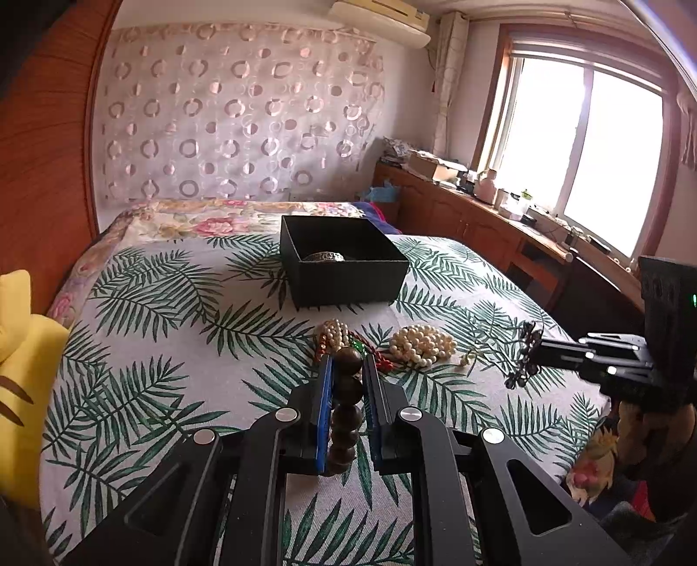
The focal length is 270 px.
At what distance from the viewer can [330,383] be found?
0.331 feet

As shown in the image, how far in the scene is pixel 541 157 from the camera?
4.430ft

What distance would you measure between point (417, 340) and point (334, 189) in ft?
7.13

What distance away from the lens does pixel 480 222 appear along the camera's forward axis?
140.1cm

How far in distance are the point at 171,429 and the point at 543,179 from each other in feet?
7.09

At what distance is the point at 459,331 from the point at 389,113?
2340mm

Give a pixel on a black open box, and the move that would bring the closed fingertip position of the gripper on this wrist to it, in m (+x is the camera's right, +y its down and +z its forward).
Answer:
[344, 266], offset (-0.003, -0.065, 0.137)

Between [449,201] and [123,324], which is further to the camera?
[449,201]

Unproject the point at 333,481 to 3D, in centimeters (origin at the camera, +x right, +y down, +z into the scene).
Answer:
(-0.9, 12.1, 14.5)

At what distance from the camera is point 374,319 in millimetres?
291

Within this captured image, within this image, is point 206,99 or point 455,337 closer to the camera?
point 455,337

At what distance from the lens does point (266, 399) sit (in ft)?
0.61

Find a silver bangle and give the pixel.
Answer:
(325, 257)

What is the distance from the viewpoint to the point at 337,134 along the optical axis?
1901 mm

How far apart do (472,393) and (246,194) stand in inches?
84.12

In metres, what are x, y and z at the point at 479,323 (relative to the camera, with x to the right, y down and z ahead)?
(0.173, 0.036, 0.323)

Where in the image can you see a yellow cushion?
(22, 392)

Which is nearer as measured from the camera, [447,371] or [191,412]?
[191,412]

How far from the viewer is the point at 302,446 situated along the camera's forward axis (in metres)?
0.07

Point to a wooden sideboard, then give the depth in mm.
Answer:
[479,218], 1399 mm

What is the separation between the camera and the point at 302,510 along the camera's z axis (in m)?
0.12

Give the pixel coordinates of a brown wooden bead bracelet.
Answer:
[346,405]
